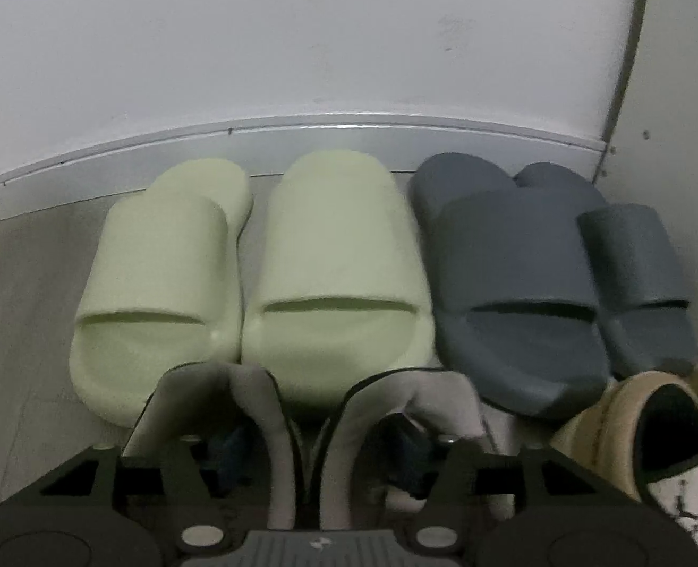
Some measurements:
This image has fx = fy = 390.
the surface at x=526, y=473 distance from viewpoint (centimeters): 6.7
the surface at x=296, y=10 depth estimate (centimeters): 29.2
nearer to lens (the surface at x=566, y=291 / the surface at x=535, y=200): surface at x=566, y=291
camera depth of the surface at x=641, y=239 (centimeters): 23.7
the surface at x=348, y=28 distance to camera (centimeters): 30.8
